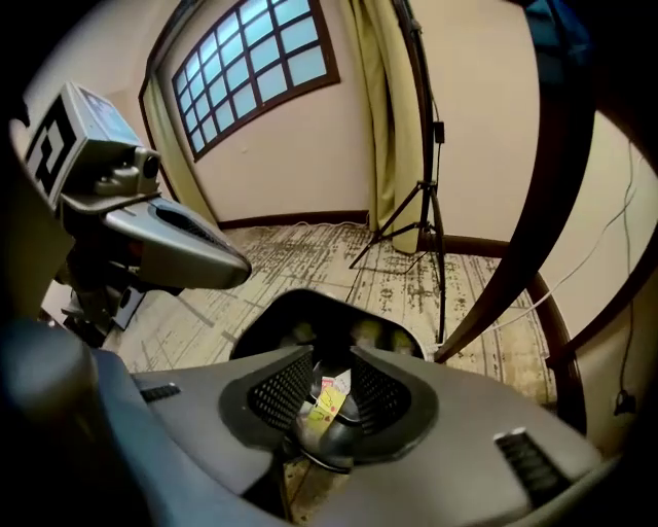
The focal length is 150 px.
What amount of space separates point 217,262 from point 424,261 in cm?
79.6

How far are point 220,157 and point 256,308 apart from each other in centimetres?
146.2

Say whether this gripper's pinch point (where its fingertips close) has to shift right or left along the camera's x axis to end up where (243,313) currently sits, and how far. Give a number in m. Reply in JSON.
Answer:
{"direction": "left", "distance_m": 0.404}

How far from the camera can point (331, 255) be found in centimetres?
86.9

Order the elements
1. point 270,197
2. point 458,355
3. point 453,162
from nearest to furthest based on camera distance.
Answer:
point 458,355, point 453,162, point 270,197

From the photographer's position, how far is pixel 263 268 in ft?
3.016

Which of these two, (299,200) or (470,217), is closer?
(470,217)

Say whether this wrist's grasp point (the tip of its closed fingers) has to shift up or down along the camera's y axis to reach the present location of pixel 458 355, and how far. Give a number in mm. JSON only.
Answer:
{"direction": "down", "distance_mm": 223}

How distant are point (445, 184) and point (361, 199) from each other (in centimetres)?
53.5

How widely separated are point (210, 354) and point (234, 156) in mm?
1473

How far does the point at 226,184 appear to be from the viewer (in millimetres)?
1307

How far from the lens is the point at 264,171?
3.551 feet

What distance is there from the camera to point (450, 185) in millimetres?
544

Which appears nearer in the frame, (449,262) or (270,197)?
(449,262)

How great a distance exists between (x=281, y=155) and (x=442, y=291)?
48.66 inches

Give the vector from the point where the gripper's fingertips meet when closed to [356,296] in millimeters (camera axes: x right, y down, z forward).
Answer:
(115, 76, 512)

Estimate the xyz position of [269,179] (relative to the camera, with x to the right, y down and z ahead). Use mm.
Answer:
(-483, -693, 1120)

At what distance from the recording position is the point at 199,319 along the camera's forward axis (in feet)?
2.221

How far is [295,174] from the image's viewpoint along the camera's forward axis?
3.358 feet

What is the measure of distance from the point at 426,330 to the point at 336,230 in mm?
845

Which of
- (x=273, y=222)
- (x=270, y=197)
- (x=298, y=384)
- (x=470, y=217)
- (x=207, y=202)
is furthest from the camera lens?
(x=207, y=202)

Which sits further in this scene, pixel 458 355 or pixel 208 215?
pixel 208 215

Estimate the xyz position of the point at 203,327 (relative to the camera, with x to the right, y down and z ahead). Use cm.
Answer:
(-64.3, 31.8, 63.0)

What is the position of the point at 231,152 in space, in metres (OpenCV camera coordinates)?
(-0.856, -0.984, 1.052)

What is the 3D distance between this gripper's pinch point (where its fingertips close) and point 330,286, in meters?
0.588

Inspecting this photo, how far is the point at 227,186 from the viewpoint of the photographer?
1.317 m

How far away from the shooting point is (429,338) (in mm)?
425
